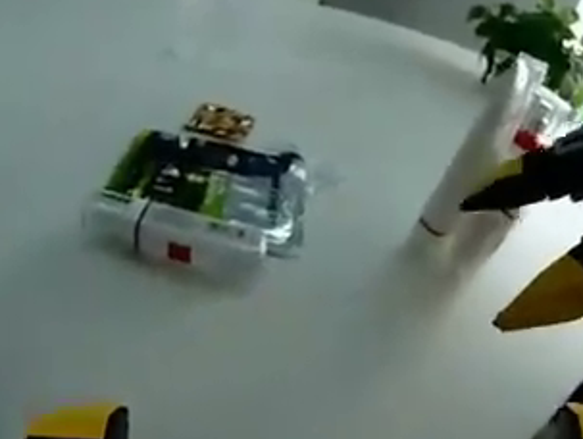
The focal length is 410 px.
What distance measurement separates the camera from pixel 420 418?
0.217 metres

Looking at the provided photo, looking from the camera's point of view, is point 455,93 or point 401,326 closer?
point 401,326

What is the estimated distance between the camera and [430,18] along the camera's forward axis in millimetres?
2744

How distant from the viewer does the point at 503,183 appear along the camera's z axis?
0.221 m

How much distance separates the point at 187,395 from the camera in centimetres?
19.6

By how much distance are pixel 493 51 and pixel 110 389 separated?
109.3 cm

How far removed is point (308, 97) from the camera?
0.533 metres

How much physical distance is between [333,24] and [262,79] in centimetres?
58.6

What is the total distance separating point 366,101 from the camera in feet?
1.933

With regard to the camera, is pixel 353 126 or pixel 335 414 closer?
pixel 335 414

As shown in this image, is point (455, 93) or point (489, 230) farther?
point (455, 93)

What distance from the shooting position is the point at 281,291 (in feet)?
0.881

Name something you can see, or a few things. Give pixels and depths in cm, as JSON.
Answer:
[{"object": "bench", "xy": [6, 326], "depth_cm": 18.8}]

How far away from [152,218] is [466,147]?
0.718 feet

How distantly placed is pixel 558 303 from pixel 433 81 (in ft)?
2.619

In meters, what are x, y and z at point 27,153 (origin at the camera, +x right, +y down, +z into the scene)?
(-0.231, -0.058, 0.298)

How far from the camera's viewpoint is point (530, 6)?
2.090 meters

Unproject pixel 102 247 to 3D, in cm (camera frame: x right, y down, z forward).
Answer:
(-12.7, 1.8, 25.3)
